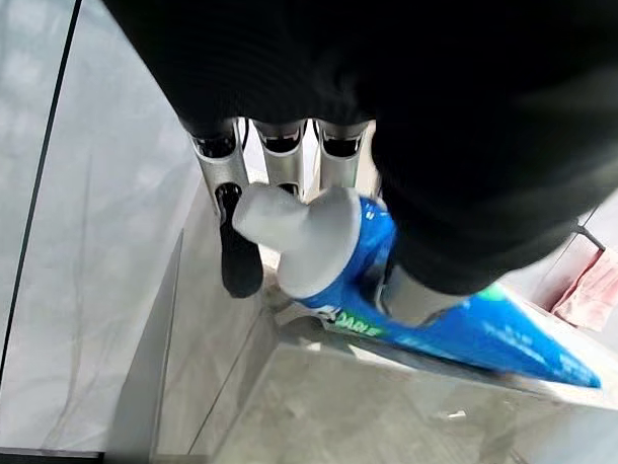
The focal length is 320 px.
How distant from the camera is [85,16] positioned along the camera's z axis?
0.439 meters

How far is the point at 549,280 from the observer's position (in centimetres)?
94.2

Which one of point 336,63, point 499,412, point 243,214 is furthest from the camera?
point 499,412

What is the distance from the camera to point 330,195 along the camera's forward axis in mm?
111

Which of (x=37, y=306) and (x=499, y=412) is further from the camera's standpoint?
(x=37, y=306)

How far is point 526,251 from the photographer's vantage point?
0.064 m

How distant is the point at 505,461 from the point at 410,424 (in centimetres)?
14.9

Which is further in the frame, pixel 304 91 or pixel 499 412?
pixel 499 412

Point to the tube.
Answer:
(472, 332)

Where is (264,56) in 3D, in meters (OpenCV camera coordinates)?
(-0.009, -0.036, 0.068)

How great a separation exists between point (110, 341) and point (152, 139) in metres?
0.373

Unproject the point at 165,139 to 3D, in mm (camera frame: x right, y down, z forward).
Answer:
(-224, -143, 512)

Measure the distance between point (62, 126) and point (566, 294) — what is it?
1.302 metres

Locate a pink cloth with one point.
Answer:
(595, 292)

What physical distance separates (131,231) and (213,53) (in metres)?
0.541

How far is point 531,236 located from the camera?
0.061 meters

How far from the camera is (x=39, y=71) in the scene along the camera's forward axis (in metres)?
0.440

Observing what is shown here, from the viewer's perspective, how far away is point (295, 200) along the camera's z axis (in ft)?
0.332

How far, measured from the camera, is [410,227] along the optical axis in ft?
0.231
